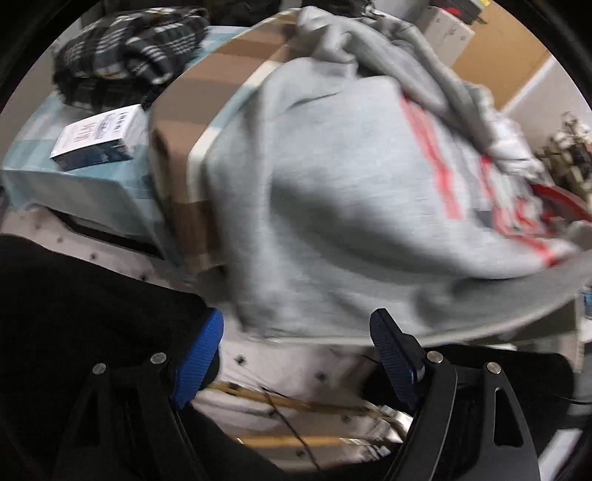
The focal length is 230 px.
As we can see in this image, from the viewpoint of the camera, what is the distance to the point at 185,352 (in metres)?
0.08

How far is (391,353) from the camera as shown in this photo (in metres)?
0.09

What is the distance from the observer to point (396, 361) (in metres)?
0.08

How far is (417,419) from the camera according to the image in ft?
0.15

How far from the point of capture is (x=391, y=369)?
0.265ft

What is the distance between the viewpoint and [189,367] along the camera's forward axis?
0.07 m

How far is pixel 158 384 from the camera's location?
0.06 m

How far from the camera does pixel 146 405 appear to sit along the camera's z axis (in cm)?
4.6

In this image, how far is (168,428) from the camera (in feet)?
0.13
